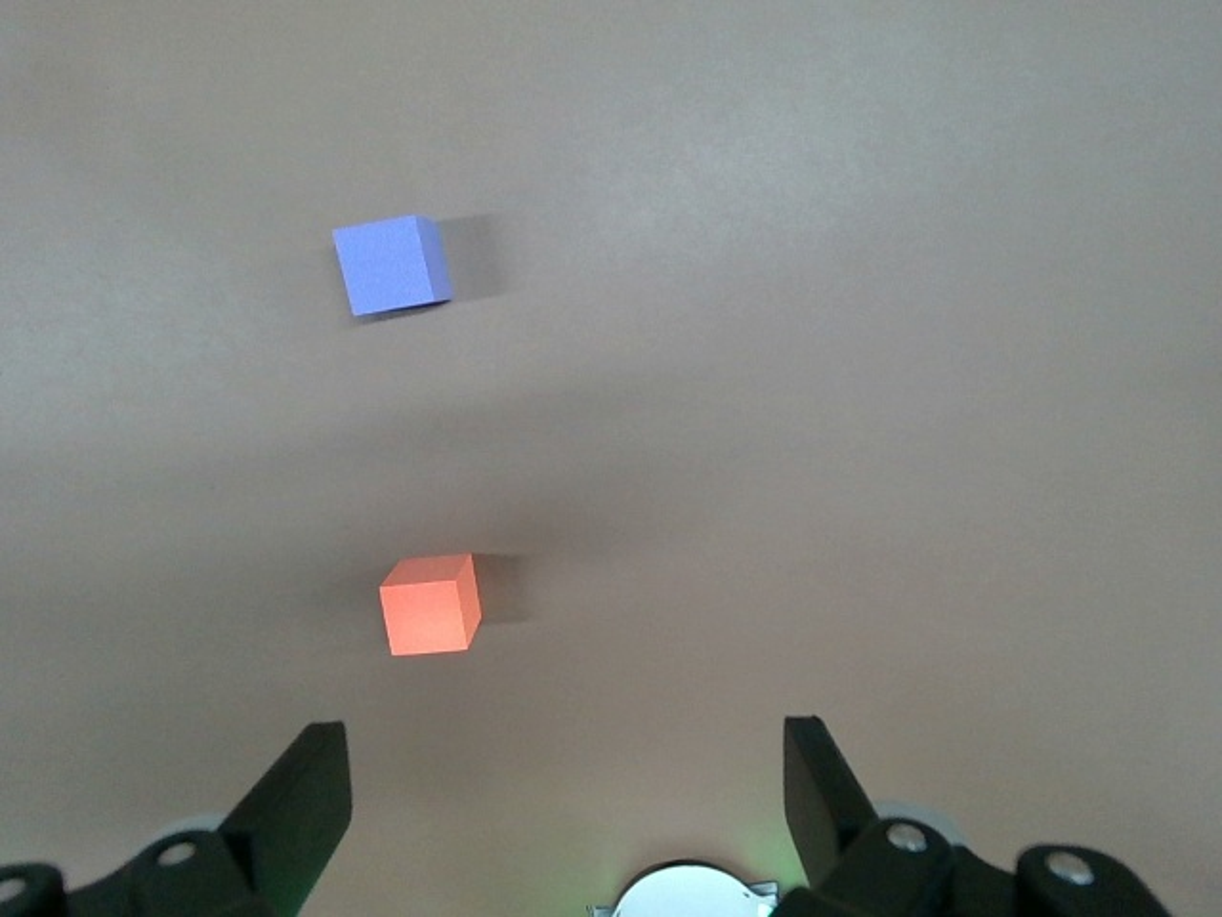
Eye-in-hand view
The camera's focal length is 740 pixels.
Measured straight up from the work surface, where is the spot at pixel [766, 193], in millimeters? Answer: 0 millimetres
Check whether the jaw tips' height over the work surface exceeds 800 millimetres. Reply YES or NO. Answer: NO
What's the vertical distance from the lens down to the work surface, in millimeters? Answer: 587 millimetres
